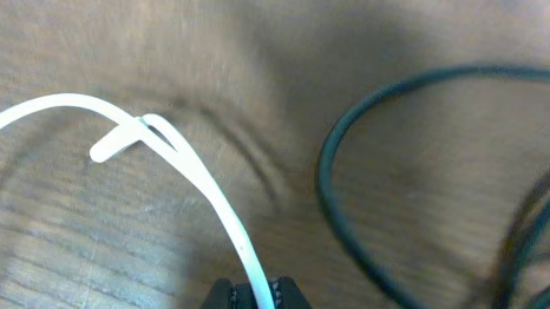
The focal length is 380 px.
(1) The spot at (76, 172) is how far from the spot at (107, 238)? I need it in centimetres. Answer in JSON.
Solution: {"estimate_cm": 2.6}
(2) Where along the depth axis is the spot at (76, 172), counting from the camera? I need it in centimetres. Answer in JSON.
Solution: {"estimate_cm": 12.7}
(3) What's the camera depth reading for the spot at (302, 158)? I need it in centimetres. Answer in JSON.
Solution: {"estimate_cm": 13.5}
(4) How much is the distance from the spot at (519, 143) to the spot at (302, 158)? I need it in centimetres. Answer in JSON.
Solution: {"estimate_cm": 8.0}
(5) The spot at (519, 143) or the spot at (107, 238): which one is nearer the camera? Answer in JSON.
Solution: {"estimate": "spot at (107, 238)"}
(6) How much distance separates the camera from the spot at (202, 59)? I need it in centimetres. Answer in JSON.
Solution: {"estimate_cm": 14.1}
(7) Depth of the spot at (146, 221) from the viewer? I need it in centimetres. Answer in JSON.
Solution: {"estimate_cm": 12.6}
